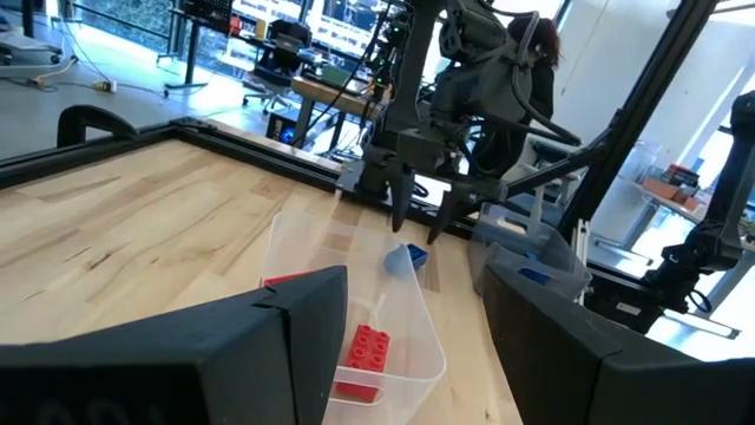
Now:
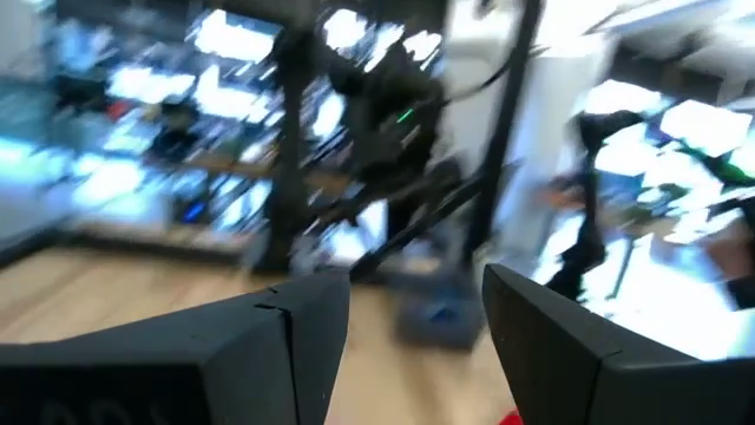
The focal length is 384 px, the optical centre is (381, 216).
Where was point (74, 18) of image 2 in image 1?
out of view
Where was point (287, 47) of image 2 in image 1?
out of view
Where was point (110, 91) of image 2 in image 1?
[232, 6]
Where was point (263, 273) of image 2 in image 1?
[351, 199]
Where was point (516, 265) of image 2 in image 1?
[595, 251]
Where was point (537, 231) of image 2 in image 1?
[631, 223]
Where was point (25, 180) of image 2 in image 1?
[153, 81]
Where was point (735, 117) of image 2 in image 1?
out of view
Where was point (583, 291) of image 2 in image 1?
[692, 292]
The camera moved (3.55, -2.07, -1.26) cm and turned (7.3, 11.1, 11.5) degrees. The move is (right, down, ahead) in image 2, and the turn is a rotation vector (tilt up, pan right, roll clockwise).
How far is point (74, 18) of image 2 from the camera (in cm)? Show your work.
In image 1: out of view, so can't triangulate
Depth ≈ 341.0 cm
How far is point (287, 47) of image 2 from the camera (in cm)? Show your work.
In image 1: out of view, so can't triangulate
Depth ≈ 61.5 cm
